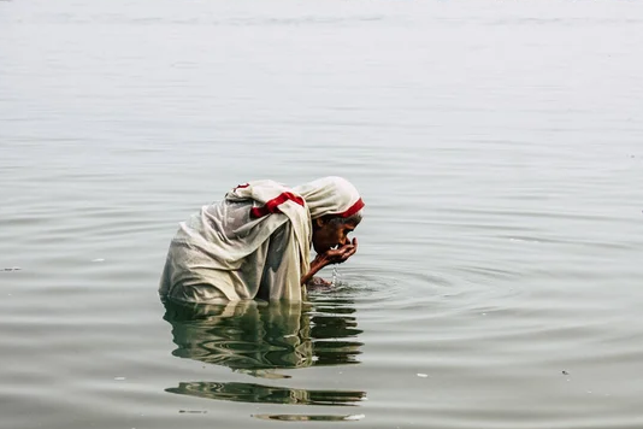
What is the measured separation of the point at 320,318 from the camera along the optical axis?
8.59 m

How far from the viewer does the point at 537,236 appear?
11875 mm

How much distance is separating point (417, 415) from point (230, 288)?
1.98m

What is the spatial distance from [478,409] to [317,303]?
8.12ft

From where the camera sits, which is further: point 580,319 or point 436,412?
point 580,319

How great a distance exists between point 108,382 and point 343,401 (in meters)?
1.37

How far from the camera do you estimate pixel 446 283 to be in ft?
32.3

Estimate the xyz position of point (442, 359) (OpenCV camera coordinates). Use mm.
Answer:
(743, 891, 7686)

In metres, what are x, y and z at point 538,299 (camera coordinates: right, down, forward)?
(1.62, 0.63, 9.36)

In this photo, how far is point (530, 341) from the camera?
819 centimetres

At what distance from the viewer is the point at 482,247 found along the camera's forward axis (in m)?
11.3

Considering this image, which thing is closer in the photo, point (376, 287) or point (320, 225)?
point (320, 225)

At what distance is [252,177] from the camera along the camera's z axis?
15643mm

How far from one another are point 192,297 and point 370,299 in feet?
5.01

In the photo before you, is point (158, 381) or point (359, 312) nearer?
point (158, 381)

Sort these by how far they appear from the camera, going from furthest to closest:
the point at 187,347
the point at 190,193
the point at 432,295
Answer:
the point at 190,193
the point at 432,295
the point at 187,347

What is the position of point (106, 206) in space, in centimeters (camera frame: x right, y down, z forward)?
(-227, -8, 1319)

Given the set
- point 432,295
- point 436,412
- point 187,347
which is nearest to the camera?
point 436,412

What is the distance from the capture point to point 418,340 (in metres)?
8.08

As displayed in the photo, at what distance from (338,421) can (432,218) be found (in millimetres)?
6518

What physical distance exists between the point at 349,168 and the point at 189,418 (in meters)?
10.3

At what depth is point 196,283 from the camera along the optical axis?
8.14 metres

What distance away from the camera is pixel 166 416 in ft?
21.2
